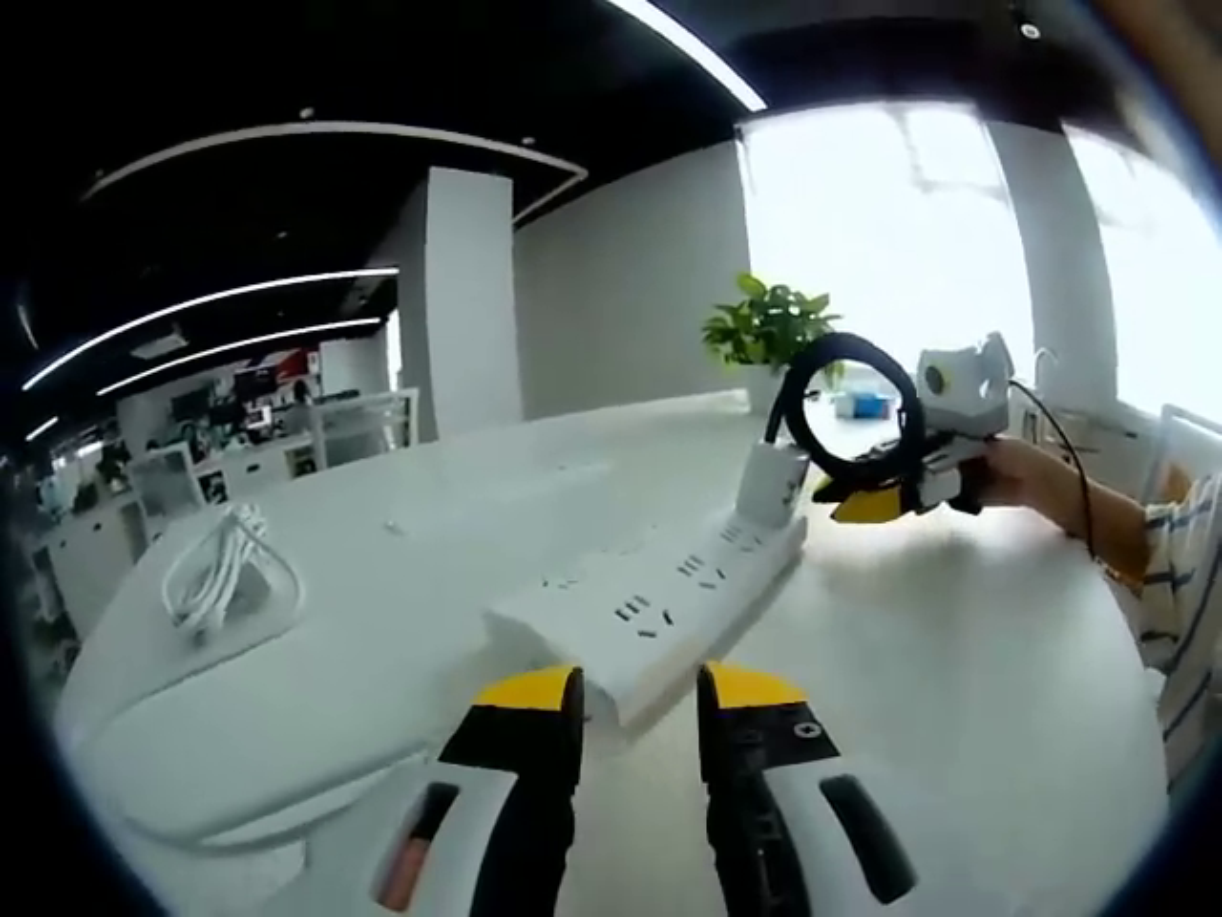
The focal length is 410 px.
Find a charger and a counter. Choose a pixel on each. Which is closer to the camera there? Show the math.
Charger: at (774, 486), depth ≈ 23.5 cm
Counter: at (955, 650), depth ≈ 14.1 cm
Comparison: 14.1 < 23.5
Closer: counter
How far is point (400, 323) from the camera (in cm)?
282.3
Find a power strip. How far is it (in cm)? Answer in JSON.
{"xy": [646, 612], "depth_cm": 17.0}
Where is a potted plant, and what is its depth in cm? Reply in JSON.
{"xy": [770, 321], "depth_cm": 87.0}
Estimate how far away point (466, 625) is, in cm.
20.4
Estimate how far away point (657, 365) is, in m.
2.78
